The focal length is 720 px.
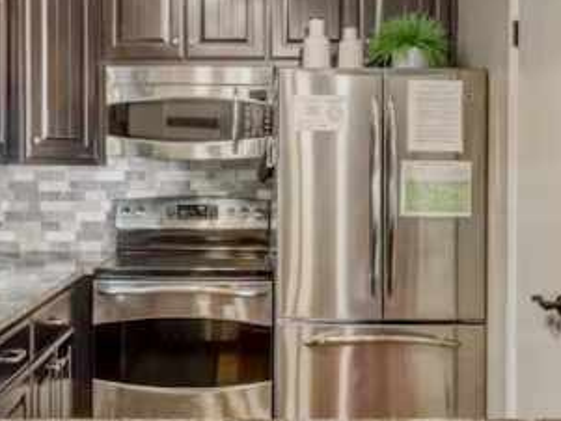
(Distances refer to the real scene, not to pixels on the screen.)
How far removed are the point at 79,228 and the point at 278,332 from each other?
3.30ft

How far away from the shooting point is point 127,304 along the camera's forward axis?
97.4 inches

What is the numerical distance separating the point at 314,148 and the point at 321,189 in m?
0.14

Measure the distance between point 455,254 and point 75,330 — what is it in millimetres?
1282

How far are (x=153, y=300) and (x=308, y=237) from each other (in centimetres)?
58

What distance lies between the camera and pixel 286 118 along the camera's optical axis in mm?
2351

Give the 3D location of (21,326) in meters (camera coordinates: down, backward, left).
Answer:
(0.31, -1.88, 0.69)

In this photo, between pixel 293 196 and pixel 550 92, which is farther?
pixel 293 196

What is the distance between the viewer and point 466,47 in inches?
103

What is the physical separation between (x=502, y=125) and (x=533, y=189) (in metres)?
0.33

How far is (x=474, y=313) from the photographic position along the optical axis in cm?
243

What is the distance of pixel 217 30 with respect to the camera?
2.69 m

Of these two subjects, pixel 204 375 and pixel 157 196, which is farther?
pixel 157 196

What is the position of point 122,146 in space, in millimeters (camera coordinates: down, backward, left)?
(-244, -2668, 600)

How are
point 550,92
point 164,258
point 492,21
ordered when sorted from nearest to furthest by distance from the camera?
point 550,92
point 492,21
point 164,258

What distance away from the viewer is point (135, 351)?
2482mm

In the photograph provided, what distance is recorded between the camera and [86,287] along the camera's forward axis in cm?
249

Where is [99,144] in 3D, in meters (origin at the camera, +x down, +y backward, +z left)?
(-0.25, -2.67, 0.69)

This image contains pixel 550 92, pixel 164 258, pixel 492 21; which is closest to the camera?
pixel 550 92

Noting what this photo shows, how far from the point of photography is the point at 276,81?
2.43 metres

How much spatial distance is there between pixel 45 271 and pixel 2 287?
13.9 inches

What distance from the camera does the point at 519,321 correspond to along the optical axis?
2154 millimetres

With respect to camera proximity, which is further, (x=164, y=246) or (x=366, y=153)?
(x=164, y=246)
